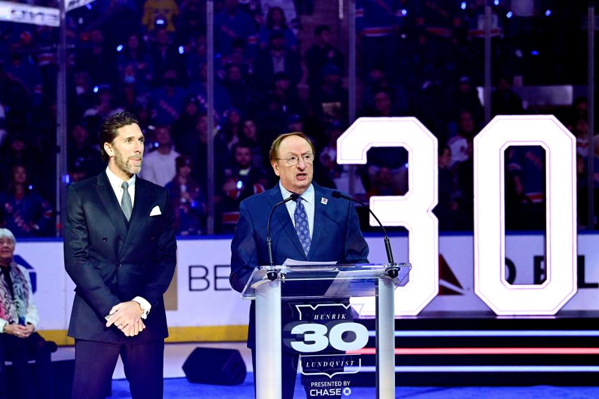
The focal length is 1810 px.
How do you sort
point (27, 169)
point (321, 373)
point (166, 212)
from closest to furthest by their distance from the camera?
1. point (321, 373)
2. point (166, 212)
3. point (27, 169)

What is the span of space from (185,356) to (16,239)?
1.83 m

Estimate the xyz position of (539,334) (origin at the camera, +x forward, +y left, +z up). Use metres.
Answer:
(13.59, -1.80, -1.02)

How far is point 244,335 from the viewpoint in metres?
16.2

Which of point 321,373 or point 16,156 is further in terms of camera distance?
point 16,156

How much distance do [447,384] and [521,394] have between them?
759mm

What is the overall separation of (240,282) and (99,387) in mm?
829

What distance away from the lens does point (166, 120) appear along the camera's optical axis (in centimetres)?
1833

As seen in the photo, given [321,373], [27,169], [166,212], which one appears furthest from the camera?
[27,169]

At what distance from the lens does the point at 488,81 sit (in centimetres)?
1809

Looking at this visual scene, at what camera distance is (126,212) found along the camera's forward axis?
8258 millimetres

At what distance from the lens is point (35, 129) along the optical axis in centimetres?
1772

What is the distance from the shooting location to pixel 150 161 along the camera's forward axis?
17797 mm

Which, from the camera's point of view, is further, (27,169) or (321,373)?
(27,169)

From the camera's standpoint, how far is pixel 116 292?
8.11 metres

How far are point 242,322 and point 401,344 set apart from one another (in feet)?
9.07

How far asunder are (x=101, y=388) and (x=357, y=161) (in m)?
5.83

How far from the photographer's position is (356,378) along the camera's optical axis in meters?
7.21

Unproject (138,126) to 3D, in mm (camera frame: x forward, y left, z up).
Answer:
(8336, 740, 335)

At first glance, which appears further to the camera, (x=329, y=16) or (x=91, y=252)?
(x=329, y=16)

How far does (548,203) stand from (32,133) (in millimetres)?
6106

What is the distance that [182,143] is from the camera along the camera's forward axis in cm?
1800

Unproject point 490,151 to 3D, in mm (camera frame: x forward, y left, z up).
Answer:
(13609, -1434, 359)
